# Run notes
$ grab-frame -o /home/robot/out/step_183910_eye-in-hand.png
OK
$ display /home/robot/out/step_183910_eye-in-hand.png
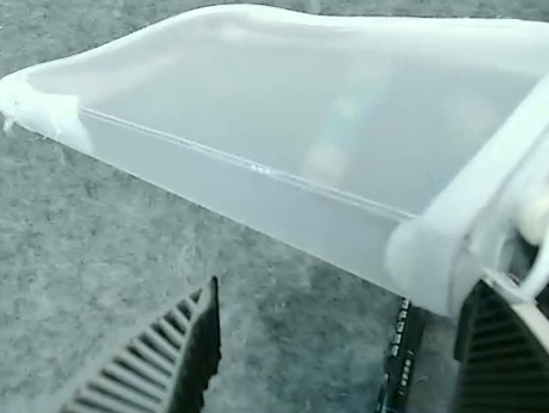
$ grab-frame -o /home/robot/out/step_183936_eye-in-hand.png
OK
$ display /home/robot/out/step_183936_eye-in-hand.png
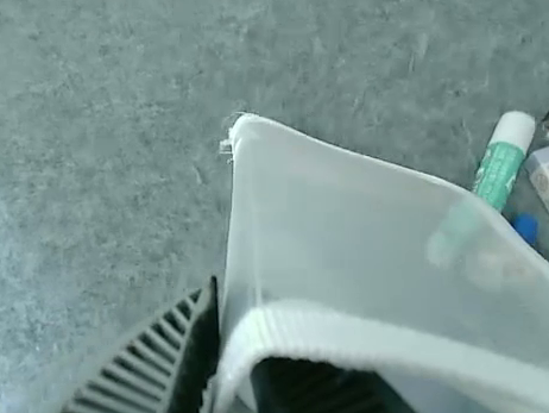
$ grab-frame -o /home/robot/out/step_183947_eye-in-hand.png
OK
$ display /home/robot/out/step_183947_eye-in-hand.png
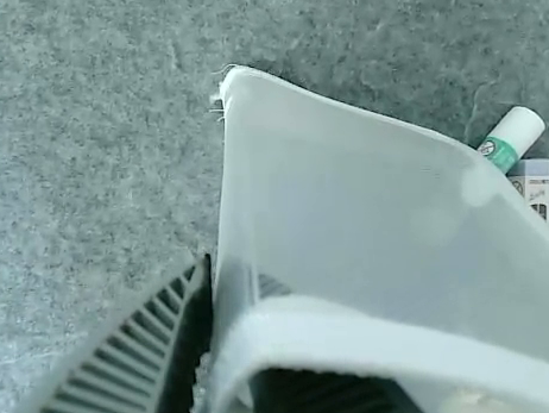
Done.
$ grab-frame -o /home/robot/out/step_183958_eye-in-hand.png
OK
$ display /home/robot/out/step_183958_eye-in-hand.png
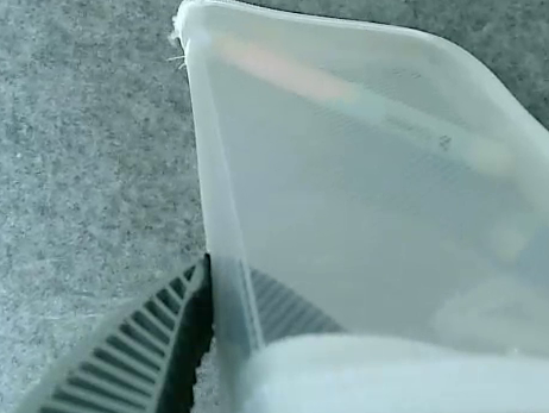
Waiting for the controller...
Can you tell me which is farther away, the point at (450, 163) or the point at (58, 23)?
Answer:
point at (58, 23)
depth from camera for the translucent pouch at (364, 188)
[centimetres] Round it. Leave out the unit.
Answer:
20
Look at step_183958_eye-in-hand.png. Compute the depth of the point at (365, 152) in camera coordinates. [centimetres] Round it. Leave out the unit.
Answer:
21
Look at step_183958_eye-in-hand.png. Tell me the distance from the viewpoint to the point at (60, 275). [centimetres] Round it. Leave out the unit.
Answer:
27
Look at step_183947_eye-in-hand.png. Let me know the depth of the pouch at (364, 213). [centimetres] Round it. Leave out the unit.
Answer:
24
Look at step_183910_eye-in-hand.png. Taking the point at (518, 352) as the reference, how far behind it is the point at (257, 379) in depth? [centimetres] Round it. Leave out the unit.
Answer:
11
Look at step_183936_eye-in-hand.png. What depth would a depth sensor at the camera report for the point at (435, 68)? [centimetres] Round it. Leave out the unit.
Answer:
35
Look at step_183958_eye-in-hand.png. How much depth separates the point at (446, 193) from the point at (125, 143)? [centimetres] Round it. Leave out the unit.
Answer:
7
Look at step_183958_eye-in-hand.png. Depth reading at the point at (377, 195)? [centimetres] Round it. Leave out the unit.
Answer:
20
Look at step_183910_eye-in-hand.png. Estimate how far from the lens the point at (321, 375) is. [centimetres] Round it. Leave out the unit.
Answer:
20
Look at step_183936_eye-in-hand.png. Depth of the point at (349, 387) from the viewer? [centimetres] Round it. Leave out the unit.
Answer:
9
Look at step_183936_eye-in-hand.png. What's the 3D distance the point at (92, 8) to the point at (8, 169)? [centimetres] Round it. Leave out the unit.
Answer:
14
